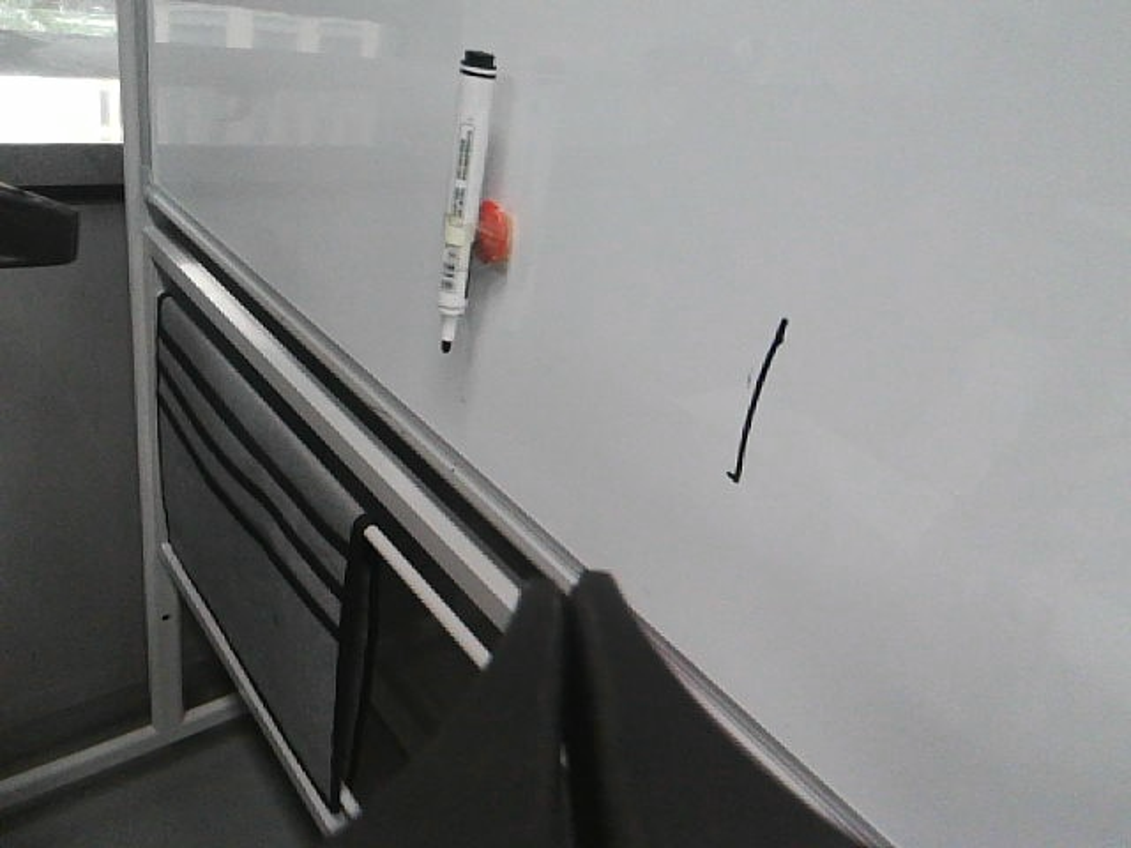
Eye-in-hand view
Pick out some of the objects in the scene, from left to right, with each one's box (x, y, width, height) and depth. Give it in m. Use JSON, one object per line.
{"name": "white marker", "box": [438, 51, 59, 302], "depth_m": 0.358}
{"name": "red object", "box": [474, 200, 38, 63], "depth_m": 0.394}

